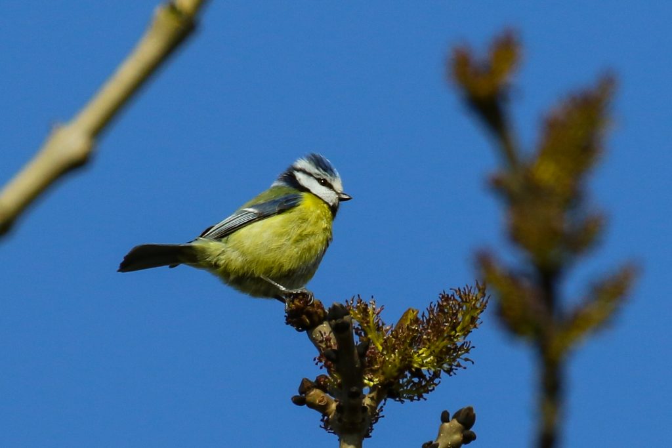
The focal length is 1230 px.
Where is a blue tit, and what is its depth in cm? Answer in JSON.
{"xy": [262, 234], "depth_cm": 54.7}
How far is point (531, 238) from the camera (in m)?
0.232
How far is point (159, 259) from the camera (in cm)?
55.6
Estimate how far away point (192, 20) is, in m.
0.240
